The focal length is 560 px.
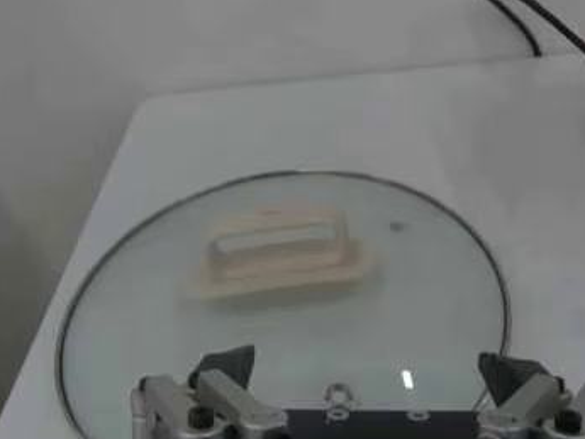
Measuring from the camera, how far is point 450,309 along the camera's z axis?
0.335 m

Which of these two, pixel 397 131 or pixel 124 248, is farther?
pixel 397 131

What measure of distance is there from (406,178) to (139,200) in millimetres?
220

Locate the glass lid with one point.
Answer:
(150,277)

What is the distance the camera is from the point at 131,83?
61.6 cm

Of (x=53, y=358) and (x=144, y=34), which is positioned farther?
(x=144, y=34)

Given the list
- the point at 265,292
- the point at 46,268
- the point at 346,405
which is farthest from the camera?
the point at 46,268

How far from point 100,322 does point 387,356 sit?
0.592 feet

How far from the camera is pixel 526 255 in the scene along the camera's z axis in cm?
37.2

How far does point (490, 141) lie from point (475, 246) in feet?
0.501

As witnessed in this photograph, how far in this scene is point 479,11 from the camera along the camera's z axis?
0.589m

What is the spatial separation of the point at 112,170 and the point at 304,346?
0.277m

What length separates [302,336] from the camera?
33.3 centimetres

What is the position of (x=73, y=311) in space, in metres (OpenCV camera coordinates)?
(-0.140, 0.059, 0.372)

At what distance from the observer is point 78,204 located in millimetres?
694

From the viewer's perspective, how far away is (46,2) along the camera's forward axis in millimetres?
562

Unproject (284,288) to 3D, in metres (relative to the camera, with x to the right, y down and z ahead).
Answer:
(-0.004, 0.045, 0.363)

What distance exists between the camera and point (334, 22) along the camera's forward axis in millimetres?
590
